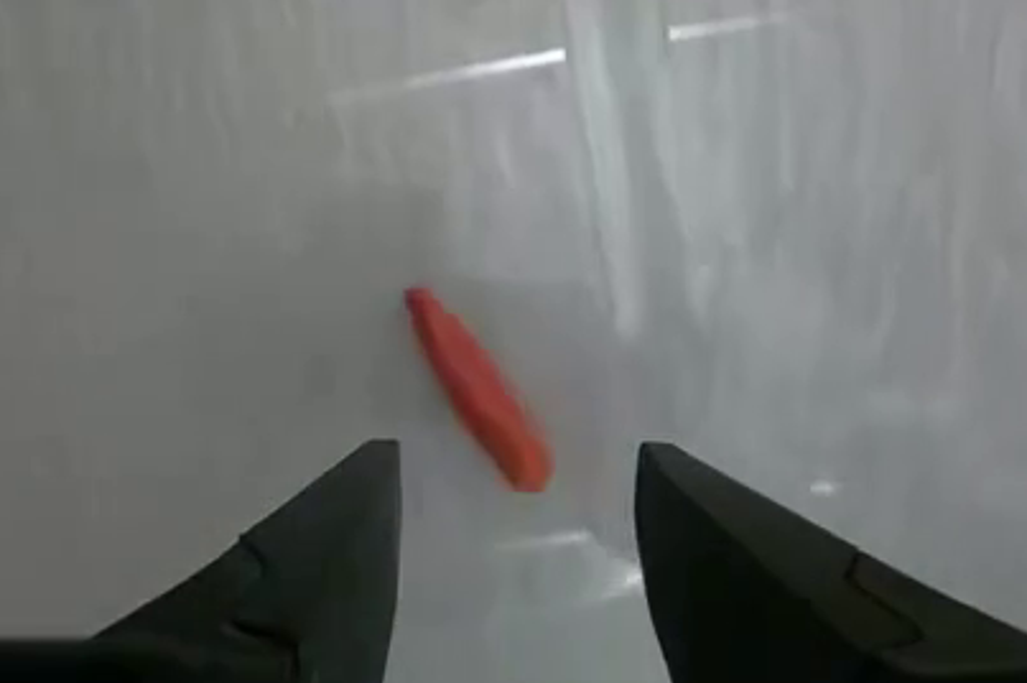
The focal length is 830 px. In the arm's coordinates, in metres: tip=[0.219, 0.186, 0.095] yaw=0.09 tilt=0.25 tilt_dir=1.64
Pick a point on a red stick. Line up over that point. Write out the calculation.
Red stick: at (475, 386)
Spot straight below the gripper: (485, 361)
Offset right in the picture ≈ -0.002 m
Offset up in the picture ≈ -0.005 m
Picture right, in the arm's axes = (cos(yaw), sin(yaw)) = (cos(0.09), sin(0.09)) = (0.996, 0.090)
Picture up, in the arm's axes = (-sin(yaw), cos(yaw)) = (-0.090, 0.996)
Move = offset right × picture right + offset up × picture up = -0.002 × (0.996, 0.090) + (-0.005) × (-0.090, 0.996) = (-0.002, -0.005) m
New position = tip + move = (0.219, 0.186) + (-0.002, -0.005) = (0.217, 0.181) m
Distance to move = √((-0.002)² + (-0.005)²) = 0.005 m
Lined up already (within 0.02 m)? 0.005 < 0.02, so yes
